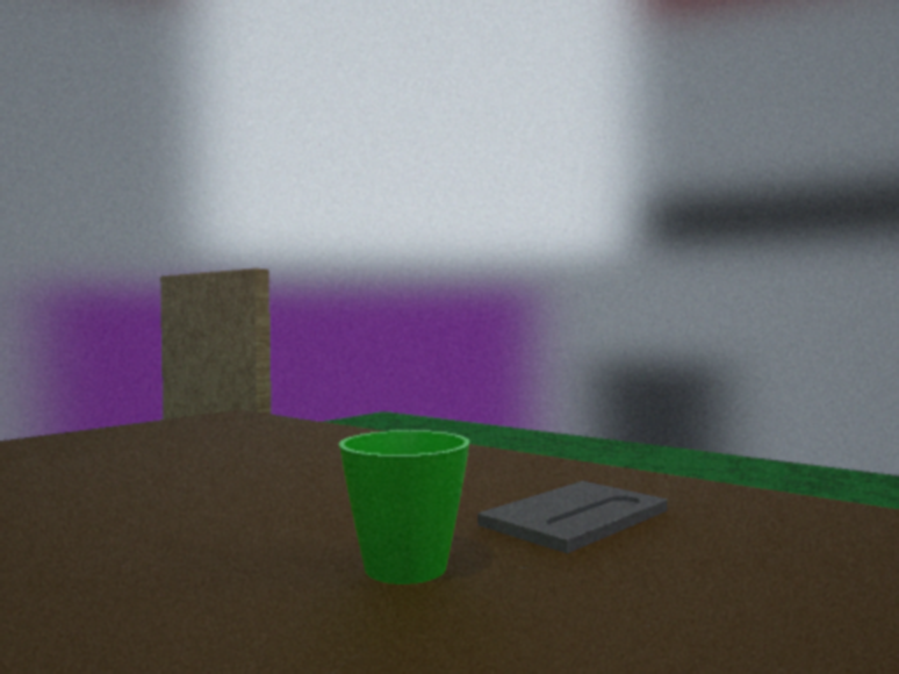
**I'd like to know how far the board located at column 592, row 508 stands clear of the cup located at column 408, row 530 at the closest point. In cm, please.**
6 centimetres

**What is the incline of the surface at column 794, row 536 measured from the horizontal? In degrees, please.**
0 degrees

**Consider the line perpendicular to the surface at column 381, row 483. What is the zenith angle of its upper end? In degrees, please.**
80 degrees

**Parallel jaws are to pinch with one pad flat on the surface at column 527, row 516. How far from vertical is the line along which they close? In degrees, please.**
1 degree

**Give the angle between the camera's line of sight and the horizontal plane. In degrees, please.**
2 degrees

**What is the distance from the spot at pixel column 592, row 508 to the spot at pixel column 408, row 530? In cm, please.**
20 centimetres

